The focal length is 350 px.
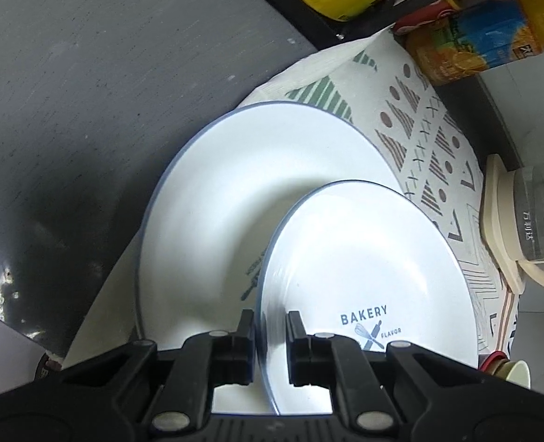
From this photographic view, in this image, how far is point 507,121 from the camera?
0.45 metres

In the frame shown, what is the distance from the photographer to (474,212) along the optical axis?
41.7 cm

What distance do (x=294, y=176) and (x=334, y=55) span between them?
111 mm

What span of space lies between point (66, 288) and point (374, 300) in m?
0.18

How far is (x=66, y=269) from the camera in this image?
0.510 feet

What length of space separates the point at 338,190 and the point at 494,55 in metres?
0.30

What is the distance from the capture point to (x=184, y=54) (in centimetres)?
20.6

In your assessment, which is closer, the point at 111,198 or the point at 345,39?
the point at 111,198

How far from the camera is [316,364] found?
0.330 feet

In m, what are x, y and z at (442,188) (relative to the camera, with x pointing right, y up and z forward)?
(0.197, 0.039, 0.370)

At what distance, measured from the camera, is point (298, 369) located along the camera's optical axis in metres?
0.10

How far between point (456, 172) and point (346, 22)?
0.24 metres

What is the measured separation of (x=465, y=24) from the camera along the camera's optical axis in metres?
0.30

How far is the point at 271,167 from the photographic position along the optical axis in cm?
19.6

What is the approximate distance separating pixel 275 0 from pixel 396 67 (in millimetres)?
166

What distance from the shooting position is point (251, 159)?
18.8 centimetres

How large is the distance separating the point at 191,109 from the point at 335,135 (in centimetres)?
9.2

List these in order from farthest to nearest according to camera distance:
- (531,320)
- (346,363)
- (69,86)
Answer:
1. (531,320)
2. (69,86)
3. (346,363)

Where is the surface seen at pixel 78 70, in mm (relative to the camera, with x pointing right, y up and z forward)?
(-111, 88, 166)

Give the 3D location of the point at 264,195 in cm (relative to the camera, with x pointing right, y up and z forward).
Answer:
(-0.4, 1.4, 19.4)

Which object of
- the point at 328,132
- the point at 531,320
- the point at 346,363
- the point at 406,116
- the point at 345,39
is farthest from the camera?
the point at 531,320

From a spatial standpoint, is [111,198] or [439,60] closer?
[111,198]

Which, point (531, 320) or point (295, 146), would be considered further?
point (531, 320)
